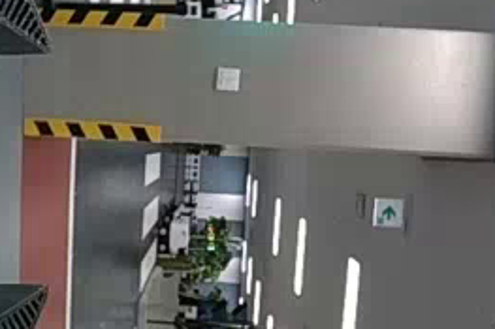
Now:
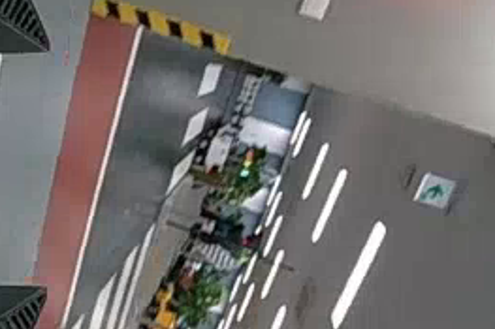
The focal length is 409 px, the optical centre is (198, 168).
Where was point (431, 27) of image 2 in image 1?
[331, 74]
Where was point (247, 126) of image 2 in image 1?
[200, 202]
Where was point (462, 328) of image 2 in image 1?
out of view
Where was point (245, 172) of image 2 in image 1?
[211, 247]
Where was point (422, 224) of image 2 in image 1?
[388, 247]
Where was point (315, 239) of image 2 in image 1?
[298, 293]
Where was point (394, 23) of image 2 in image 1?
[299, 78]
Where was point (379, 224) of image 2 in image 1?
[351, 260]
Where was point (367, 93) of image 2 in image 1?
[298, 142]
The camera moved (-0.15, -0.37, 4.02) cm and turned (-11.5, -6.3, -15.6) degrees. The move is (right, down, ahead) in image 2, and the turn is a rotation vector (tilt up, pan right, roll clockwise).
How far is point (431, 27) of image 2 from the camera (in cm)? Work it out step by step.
Same point in image 1: (331, 74)
Lens distortion: small
With the camera's turn undone = (331, 74) rotated by (11.5, 6.3, 15.6) degrees = (428, 28)
Parallax in x = 428 − 431 = -3 px, too small to triangulate
Estimated depth ≈ 191.8 cm
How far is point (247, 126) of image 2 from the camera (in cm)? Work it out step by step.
Same point in image 1: (200, 202)
Lens distortion: small
With the camera's turn undone = (200, 202) rotated by (11.5, 6.3, 15.6) degrees = (247, 126)
Parallax in x = 247 − 247 = 0 px, too small to triangulate
Estimated depth ≈ 870.2 cm
